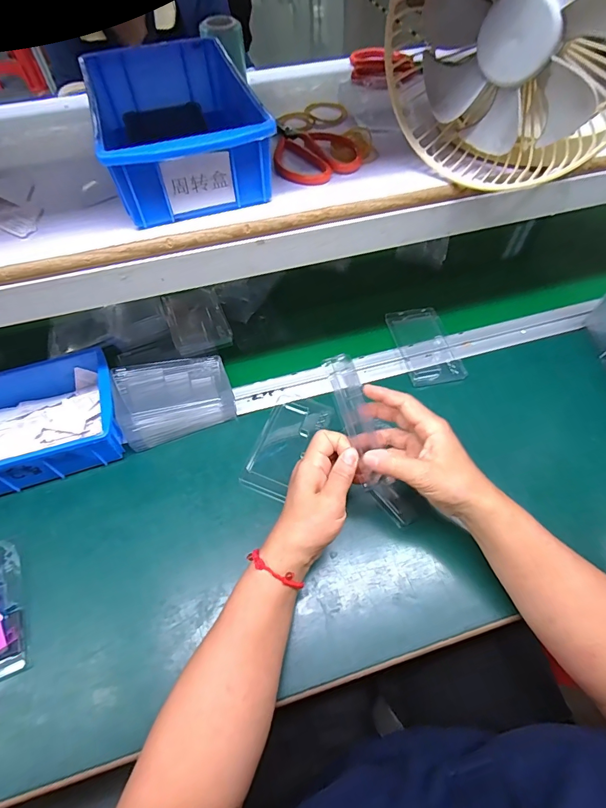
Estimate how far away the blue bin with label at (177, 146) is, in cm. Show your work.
Opposite edges: (95, 151), (275, 120)
Real size ≈ 16.7 cm
Size in pixels = √((275 − 95)² + (151 − 120)²) = 183 px
Focal length ≈ 400 px
Distance = focal length × real size ÷ size in pixels = 400 × 16.7 ÷ 183 = 36.5 cm
